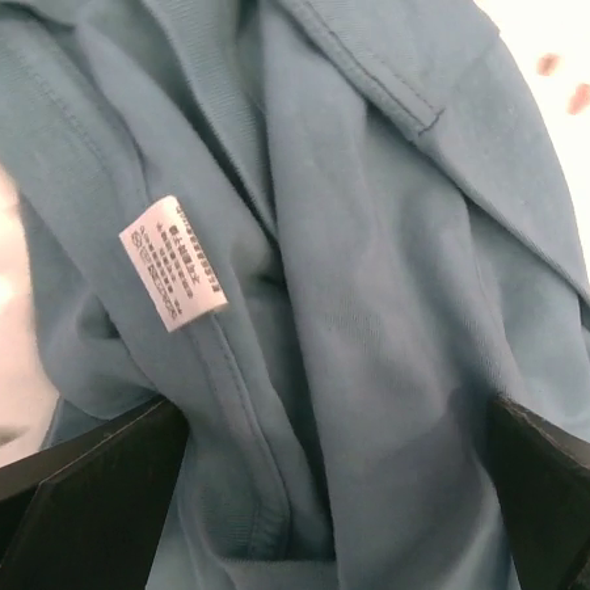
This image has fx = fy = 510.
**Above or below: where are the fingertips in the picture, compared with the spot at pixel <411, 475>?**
above

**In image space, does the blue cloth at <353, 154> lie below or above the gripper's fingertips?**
above

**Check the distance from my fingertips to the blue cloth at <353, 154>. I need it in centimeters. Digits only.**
7.0

